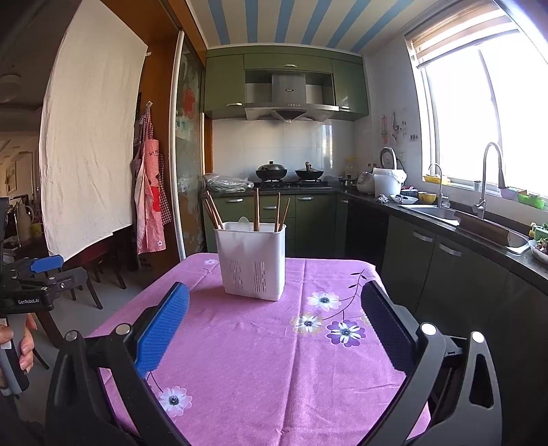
Tell me if the surface at (393, 156) is farther away than the surface at (329, 354). Answer: yes
Tell me if the surface at (128, 172) is farther away than the surface at (297, 98). Answer: no
Tell me if the surface at (171, 185) is farther away than the surface at (251, 185). Answer: no
Depth of the surface at (275, 110) from the viewer? Answer: 1.89m
Measure the surface at (171, 185) to the surface at (251, 185), straight line. Answer: 0.92m
